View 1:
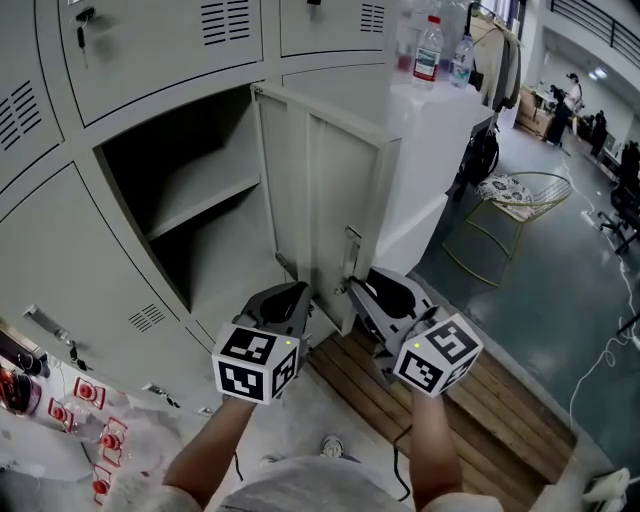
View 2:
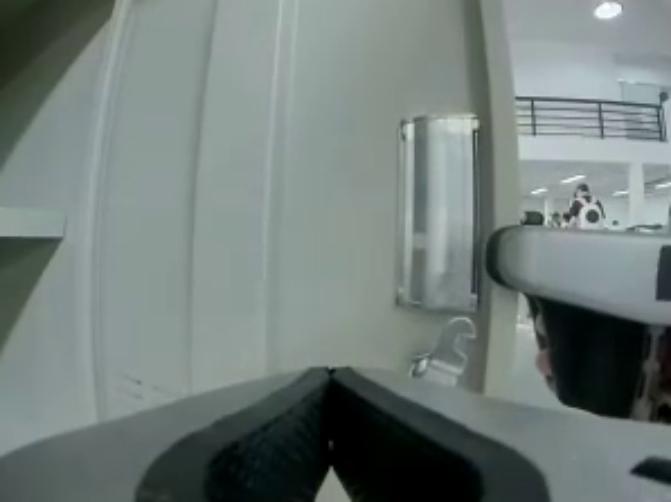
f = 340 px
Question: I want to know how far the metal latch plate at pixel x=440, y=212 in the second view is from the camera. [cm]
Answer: 14.4 cm

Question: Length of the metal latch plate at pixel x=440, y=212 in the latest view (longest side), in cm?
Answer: 8.7 cm

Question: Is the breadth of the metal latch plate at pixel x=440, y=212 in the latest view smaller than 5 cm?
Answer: yes

